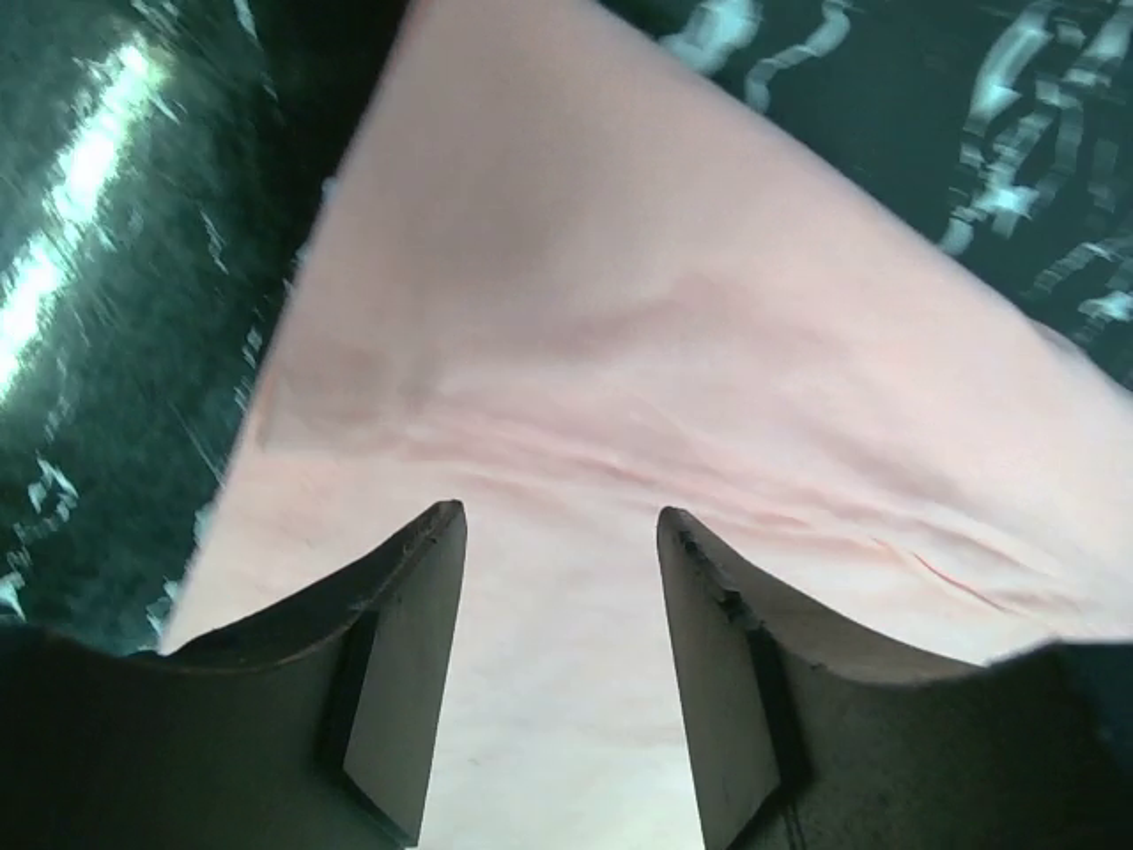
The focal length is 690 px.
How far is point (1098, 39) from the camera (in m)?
0.18
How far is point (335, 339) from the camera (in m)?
0.16
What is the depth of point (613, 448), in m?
0.20
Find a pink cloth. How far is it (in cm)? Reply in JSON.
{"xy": [592, 301], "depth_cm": 17.1}
